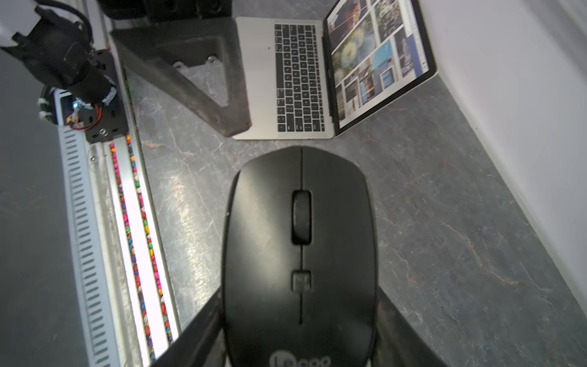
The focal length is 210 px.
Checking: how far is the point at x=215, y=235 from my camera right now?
374mm
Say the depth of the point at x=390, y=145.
453mm
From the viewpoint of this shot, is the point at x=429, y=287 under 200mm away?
nope
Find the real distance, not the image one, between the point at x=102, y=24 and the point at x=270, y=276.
677mm
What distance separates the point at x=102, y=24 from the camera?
461mm
